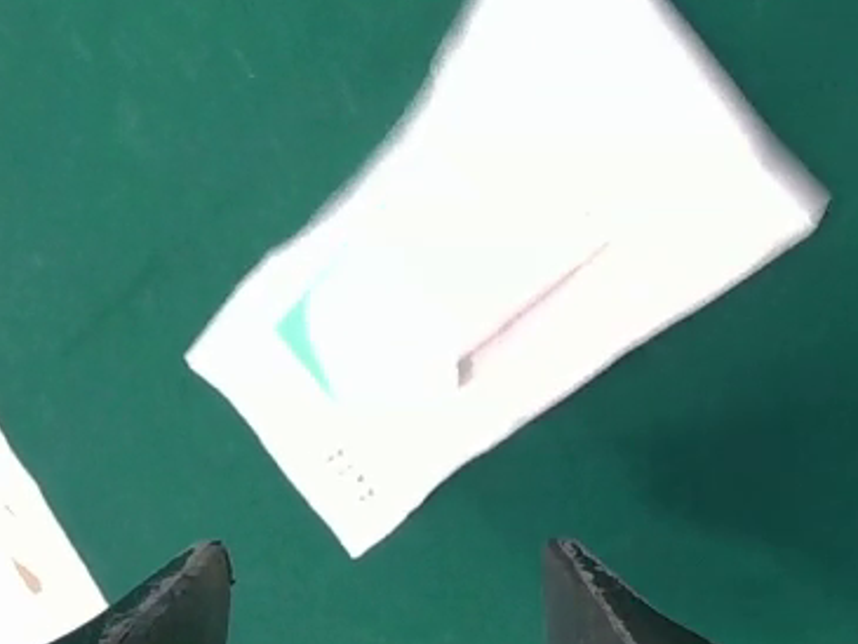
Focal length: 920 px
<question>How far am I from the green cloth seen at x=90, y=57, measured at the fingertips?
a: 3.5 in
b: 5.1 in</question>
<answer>b</answer>
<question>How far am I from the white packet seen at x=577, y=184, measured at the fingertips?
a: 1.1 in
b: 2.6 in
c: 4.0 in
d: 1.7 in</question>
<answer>b</answer>
